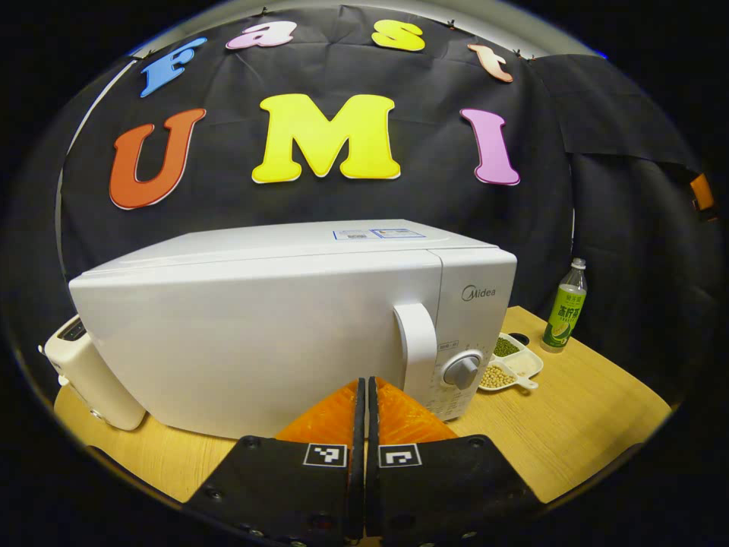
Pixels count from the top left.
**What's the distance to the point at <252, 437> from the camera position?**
2.5in

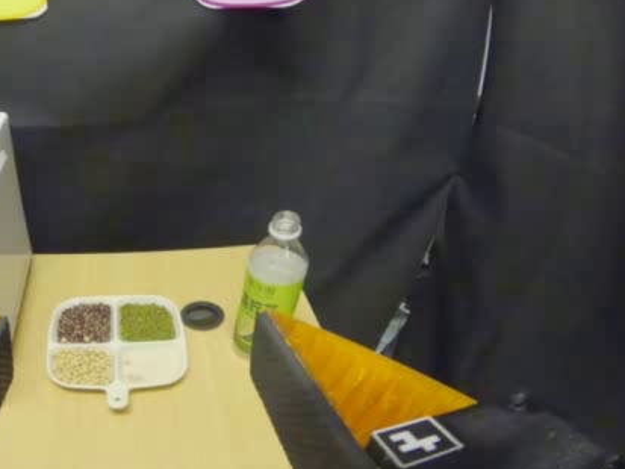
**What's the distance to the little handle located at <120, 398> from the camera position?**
17.9in

